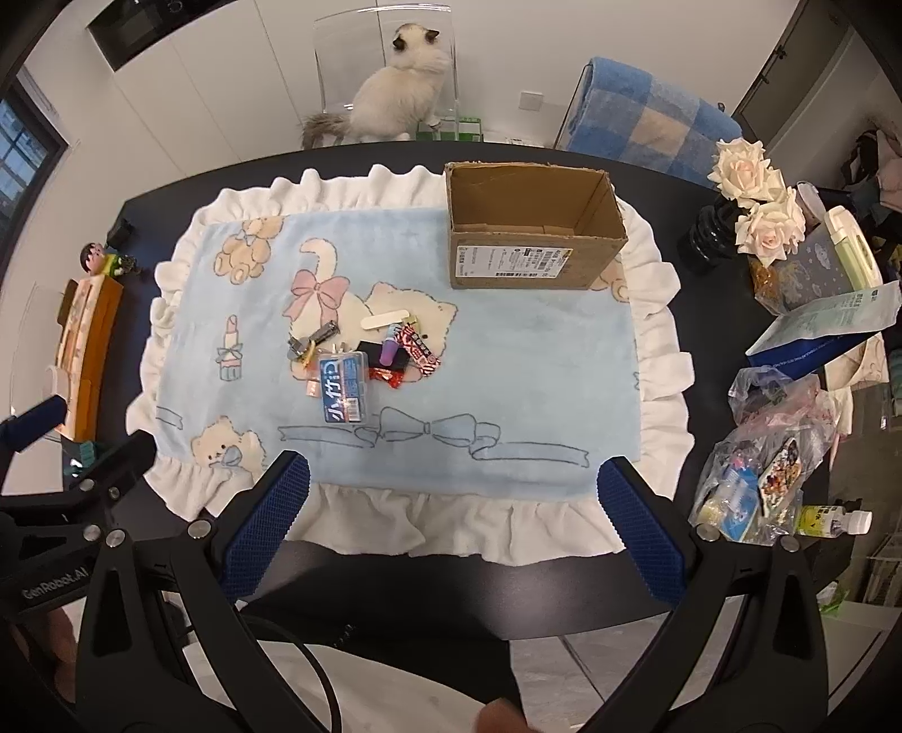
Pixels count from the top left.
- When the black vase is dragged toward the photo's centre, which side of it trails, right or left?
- right
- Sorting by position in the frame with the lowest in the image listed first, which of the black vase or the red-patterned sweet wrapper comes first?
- the red-patterned sweet wrapper
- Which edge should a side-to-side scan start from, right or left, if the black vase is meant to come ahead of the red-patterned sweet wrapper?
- right
